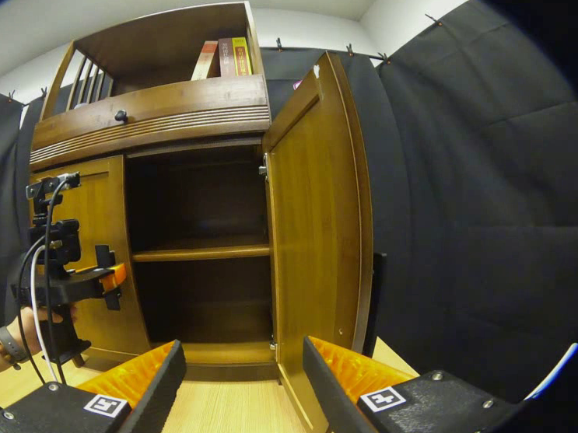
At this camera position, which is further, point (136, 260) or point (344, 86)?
point (136, 260)

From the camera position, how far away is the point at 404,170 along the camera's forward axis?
99.8 centimetres

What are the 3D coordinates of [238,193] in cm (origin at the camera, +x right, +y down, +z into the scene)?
(-16.7, -8.7, 82.0)

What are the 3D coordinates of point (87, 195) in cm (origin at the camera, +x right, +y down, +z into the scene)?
(-39.8, -5.5, 37.9)

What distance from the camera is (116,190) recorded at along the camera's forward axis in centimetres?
39.3

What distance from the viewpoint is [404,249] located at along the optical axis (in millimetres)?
998

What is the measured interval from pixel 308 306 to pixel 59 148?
1.976 feet

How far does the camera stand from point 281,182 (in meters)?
0.35

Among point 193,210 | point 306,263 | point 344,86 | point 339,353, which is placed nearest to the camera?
point 339,353

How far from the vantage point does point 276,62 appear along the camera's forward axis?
0.95 m

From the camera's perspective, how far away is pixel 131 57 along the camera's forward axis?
1.989ft

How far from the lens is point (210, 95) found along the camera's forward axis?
1.369 ft

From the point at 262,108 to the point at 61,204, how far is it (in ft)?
1.57

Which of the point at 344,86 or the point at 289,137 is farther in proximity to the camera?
the point at 289,137

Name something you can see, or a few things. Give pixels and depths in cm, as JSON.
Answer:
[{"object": "shoe cabinet", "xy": [169, 120], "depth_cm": 40.5}]

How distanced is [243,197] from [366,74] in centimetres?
92.9

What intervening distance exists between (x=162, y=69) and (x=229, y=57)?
1.379 ft

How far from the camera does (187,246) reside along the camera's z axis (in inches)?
19.84
